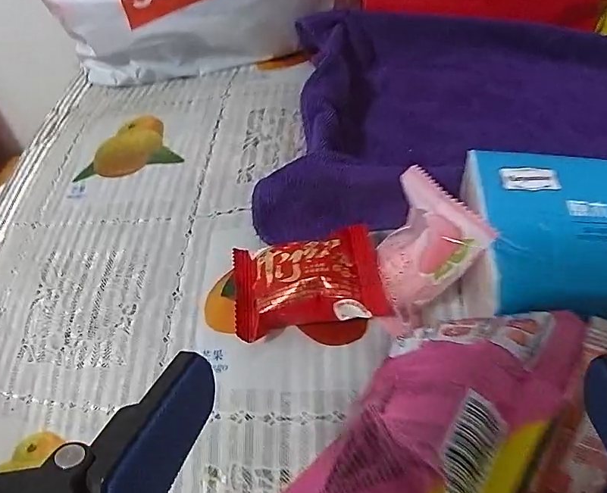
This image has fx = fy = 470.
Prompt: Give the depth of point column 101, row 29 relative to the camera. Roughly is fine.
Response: 33 centimeters, roughly.

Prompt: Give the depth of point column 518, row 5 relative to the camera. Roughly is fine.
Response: 34 centimeters, roughly.

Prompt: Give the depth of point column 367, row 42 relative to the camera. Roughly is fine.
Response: 36 centimeters, roughly.

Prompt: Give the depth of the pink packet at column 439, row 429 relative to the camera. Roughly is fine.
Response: 12 centimeters, roughly.

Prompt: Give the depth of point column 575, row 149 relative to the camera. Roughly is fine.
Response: 28 centimeters, roughly.

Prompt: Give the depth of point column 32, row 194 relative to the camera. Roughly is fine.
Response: 31 centimeters, roughly.

